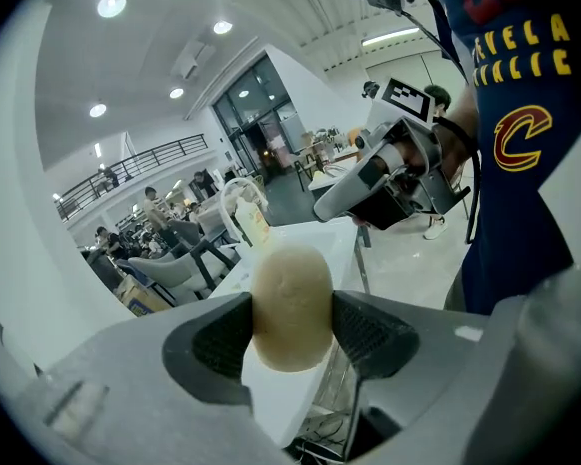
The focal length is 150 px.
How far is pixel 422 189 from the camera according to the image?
127 mm

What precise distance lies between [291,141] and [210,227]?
4.39 meters

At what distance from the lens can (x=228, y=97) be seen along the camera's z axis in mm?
4345

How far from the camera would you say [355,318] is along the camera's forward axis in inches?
2.69

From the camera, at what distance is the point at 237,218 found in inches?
24.39

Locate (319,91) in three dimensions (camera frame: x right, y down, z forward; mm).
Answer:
(834, -3941, 3181)

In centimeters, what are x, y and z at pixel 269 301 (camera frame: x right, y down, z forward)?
(-1.2, 4.0, 8.4)

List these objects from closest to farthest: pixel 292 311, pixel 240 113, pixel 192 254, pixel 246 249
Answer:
pixel 292 311 < pixel 246 249 < pixel 192 254 < pixel 240 113

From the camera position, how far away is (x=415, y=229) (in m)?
1.29

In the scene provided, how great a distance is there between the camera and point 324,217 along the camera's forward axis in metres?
0.15

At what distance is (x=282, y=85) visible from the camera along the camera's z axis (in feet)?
11.64

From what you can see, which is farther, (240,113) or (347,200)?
(240,113)

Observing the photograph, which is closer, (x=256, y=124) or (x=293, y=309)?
(x=293, y=309)

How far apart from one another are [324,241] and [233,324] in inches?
23.35

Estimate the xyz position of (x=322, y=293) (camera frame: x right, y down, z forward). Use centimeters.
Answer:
(2.0, 3.8, 9.0)

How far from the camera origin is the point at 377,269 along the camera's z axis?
1.19 metres

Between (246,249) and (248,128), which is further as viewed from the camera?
(248,128)

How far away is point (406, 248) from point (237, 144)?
261.09 inches

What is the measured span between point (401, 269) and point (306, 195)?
1.99m

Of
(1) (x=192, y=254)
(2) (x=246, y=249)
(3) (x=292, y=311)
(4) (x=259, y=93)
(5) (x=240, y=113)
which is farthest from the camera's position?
(5) (x=240, y=113)

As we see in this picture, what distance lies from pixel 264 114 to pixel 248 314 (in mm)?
6106

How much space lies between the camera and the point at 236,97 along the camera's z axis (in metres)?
4.28

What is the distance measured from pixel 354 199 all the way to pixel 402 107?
10.4 centimetres
